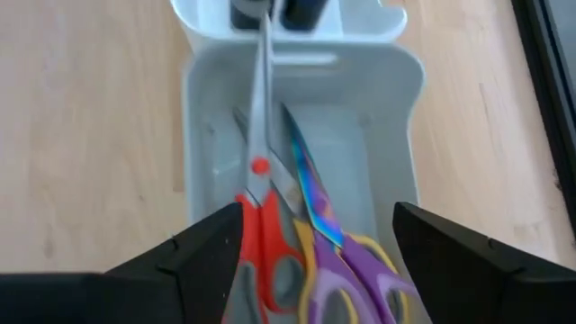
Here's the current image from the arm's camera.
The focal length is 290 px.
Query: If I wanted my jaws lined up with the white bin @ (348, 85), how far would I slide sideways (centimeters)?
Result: right by 3.1cm
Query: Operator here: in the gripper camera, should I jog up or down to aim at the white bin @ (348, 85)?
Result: up
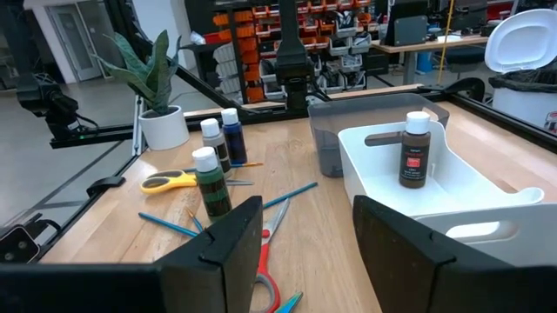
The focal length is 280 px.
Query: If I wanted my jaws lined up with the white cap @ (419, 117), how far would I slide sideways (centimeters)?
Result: right by 16.3cm
